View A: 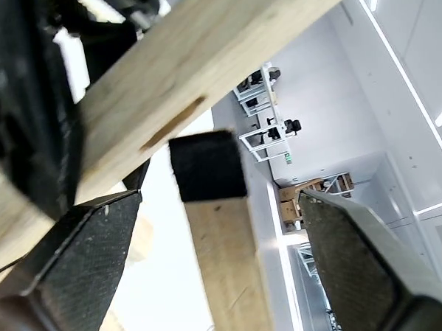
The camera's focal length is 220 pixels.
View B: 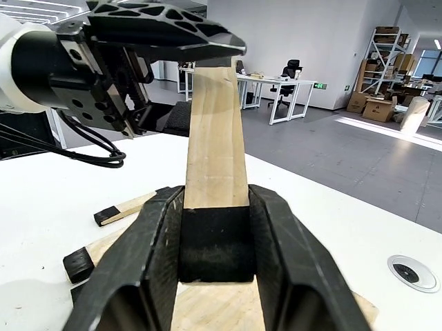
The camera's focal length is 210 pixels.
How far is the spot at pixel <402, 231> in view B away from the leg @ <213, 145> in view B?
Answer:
Approx. 39.4 centimeters.
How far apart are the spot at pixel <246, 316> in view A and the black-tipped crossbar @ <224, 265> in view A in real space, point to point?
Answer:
Approx. 2.9 centimeters.
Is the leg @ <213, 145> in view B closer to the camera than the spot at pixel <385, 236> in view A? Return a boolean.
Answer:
False
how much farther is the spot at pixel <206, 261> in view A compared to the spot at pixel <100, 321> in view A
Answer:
Approx. 2.9 centimeters.
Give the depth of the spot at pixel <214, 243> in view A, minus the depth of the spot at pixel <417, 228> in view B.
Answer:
-25.1 centimeters.
